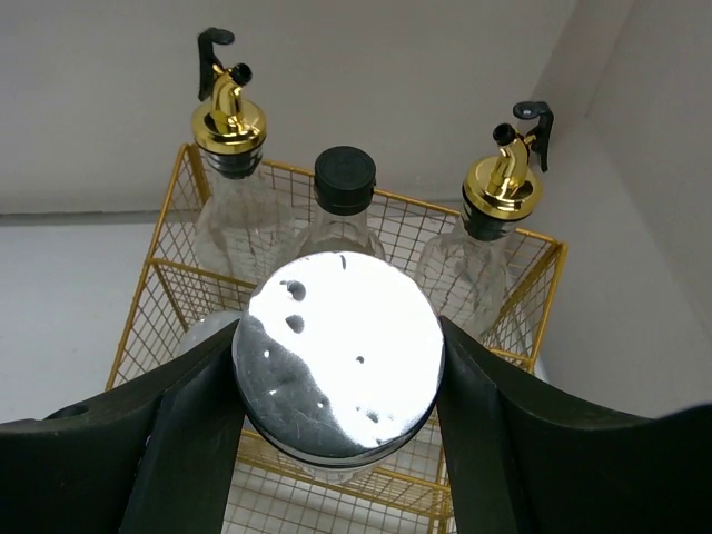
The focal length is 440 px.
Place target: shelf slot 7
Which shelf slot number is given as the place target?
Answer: Slot 7
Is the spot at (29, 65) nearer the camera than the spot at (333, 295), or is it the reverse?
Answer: The nearer one is the spot at (333, 295).
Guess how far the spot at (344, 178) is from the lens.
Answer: 8.4 in from the camera.
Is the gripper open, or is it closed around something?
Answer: Closed around an object
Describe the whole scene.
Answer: Two black gripper fingers hold a container with a shiny silver lid above a gold wire rack. In the rack are clear glass bottles, two with gold and black pour spouts and one with a plain black cap. The rack stands in a corner against pale walls.
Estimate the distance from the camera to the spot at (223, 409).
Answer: It's about 4.5 in away.
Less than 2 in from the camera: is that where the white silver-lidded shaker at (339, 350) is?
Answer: Nope
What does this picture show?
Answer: A gripper holds a silver-lidded container over a gold wire rack of clear glass bottles near pale walls.
